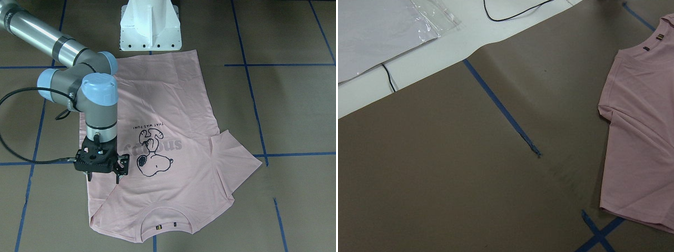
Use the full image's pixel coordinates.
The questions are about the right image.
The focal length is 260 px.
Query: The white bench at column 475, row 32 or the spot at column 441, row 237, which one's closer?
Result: the spot at column 441, row 237
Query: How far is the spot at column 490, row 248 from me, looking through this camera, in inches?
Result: around 14.4 inches
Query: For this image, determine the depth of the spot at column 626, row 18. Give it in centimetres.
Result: around 59.1 centimetres
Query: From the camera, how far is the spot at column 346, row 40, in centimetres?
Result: around 68.3 centimetres
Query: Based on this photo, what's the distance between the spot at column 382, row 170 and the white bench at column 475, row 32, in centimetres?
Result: around 45.7 centimetres
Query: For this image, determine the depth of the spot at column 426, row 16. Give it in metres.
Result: around 0.736 metres
